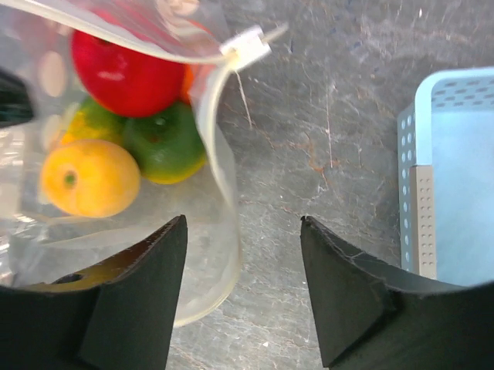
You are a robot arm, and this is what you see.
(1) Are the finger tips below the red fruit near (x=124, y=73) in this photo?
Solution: yes
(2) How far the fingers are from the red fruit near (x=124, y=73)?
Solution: ~12.6 cm
